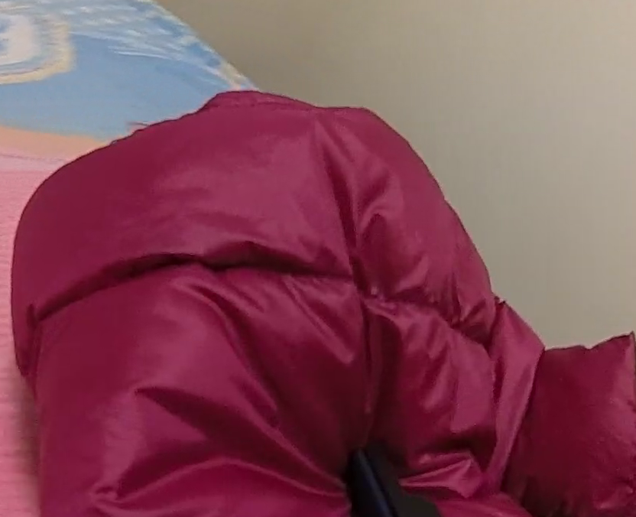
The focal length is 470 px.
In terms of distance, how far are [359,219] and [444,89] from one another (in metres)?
1.493

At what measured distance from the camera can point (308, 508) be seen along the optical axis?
0.089 meters

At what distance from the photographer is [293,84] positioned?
185.8 centimetres

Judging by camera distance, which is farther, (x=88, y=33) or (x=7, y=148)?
(x=88, y=33)

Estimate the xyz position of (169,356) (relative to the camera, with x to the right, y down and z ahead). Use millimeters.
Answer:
(-29, 19, 86)

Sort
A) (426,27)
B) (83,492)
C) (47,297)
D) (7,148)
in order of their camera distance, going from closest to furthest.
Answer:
(83,492) < (47,297) < (7,148) < (426,27)

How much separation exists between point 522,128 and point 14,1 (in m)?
1.297

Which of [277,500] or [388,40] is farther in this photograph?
[388,40]

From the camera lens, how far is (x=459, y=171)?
4.666 feet

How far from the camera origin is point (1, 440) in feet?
0.424

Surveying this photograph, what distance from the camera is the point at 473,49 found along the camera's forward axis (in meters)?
1.385

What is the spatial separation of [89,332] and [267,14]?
7.130ft

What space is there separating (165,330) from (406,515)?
0.211 feet

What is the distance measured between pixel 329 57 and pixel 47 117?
1.578m

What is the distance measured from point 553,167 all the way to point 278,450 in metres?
1.378

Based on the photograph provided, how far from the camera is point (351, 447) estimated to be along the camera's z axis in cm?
11.0

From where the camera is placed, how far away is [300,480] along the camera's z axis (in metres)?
0.094

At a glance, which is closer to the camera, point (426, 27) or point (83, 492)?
point (83, 492)

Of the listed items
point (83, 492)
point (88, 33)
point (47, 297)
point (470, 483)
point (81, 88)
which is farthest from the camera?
point (88, 33)

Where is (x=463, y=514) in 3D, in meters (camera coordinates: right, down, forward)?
(0.041, 0.064, 0.107)

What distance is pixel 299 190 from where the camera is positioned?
0.403 ft

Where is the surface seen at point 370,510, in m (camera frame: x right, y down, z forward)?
(0.013, 0.056, 0.095)

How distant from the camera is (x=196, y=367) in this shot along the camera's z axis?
8.7cm
